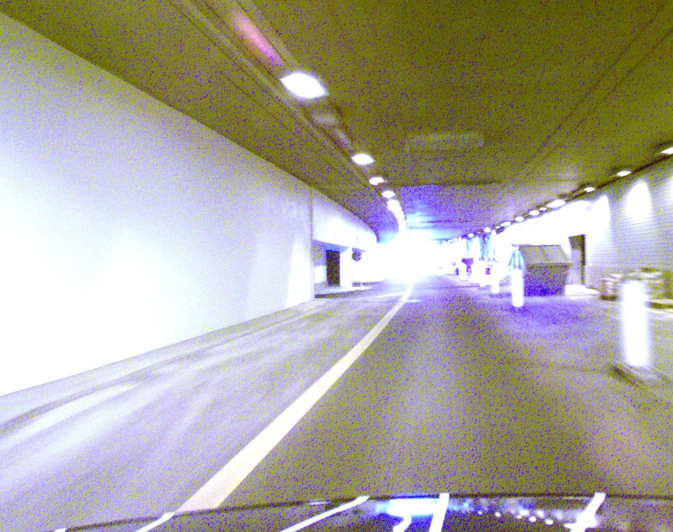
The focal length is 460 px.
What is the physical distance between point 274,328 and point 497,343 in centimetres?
610

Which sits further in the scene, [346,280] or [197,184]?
[346,280]

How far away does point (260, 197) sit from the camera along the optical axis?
43.5ft

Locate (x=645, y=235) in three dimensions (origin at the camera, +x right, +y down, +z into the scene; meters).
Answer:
(10.17, -1.00, 13.31)

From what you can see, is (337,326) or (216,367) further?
(337,326)

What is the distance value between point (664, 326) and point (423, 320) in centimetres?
595

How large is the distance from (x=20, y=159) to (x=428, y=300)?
1376 cm

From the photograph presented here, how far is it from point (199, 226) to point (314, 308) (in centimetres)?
677

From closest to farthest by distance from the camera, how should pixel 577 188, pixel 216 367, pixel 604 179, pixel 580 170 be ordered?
pixel 216 367 < pixel 580 170 < pixel 604 179 < pixel 577 188

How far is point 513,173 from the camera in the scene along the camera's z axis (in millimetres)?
14222

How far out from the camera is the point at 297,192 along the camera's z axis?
16.5 meters

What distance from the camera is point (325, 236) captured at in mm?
20182

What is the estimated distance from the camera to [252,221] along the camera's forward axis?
12.7 m

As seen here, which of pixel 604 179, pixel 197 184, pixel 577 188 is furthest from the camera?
pixel 577 188

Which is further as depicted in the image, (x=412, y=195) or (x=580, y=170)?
(x=412, y=195)

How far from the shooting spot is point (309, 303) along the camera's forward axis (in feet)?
57.8

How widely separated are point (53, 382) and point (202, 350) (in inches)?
108

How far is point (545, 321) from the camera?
10.8 metres

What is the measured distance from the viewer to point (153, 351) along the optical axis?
8798mm

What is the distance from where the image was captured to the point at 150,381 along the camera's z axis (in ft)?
24.9

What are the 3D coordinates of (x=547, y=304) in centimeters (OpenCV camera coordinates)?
(708, 130, 1433)

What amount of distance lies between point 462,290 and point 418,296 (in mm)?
3448

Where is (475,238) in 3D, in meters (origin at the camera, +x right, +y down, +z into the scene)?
(16.85, -3.35, 53.31)
